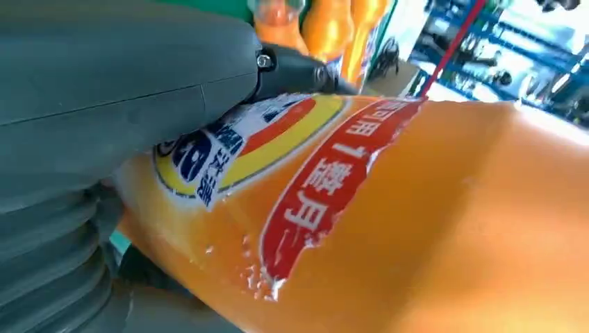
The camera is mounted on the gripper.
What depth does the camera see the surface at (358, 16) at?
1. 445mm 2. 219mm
1.
